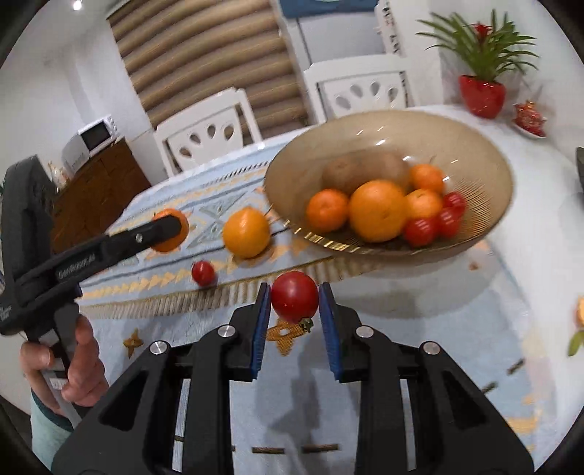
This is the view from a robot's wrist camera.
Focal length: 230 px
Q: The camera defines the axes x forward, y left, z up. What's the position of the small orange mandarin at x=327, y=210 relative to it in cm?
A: (21.2, -3.4, 2.3)
